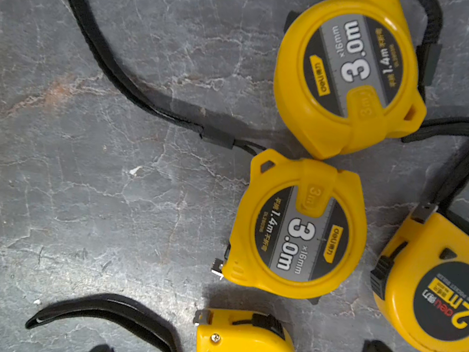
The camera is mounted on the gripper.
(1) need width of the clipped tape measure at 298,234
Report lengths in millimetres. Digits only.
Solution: 58
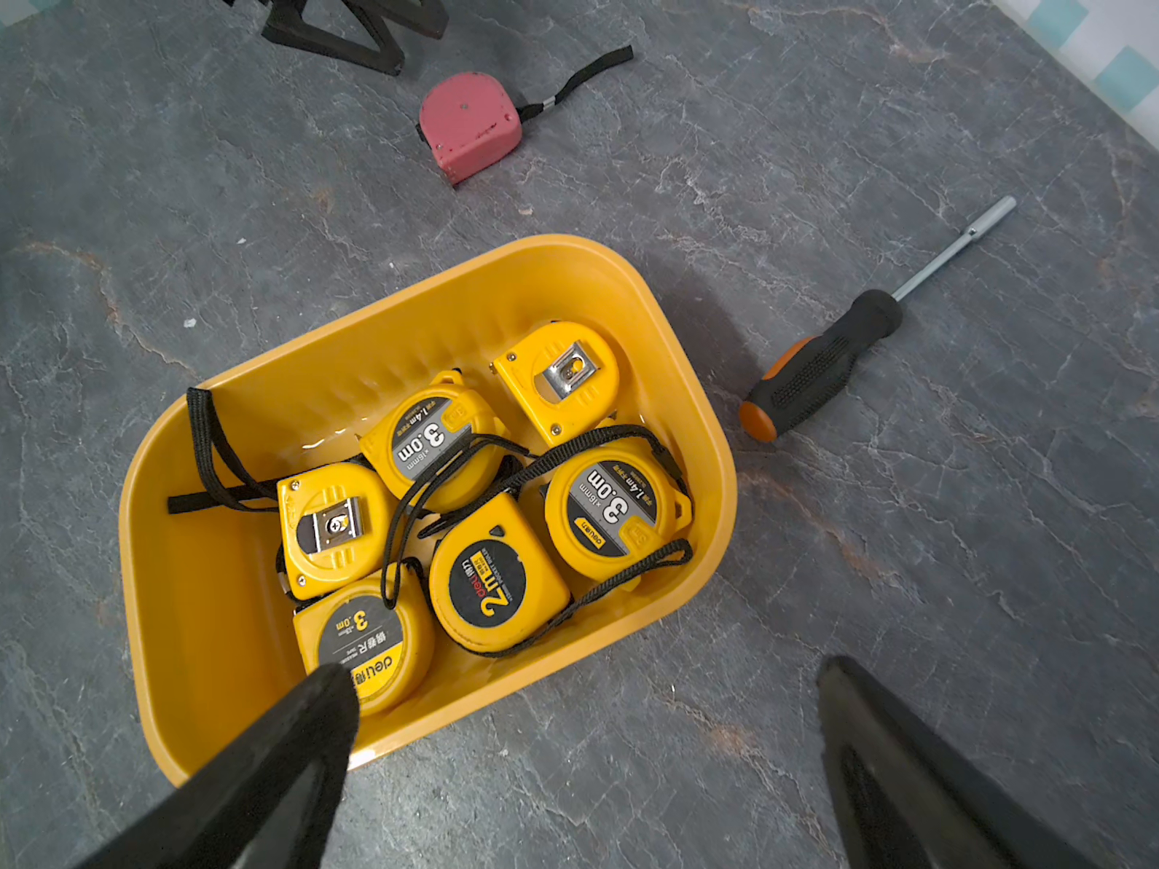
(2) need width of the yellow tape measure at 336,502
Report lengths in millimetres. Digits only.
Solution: 54
